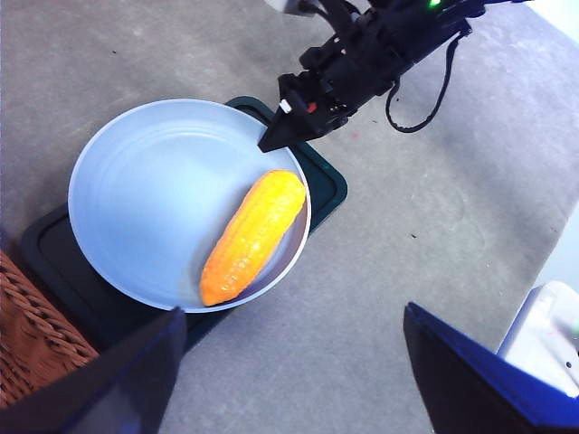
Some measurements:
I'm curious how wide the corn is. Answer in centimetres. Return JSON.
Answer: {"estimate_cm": 4.4}
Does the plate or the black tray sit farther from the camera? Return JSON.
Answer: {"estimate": "plate"}
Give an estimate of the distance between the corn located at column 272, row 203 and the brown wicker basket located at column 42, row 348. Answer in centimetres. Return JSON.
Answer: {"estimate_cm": 19.3}
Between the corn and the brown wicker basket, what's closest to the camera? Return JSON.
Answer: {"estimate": "brown wicker basket"}
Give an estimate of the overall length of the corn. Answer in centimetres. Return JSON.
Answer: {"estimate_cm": 13.6}
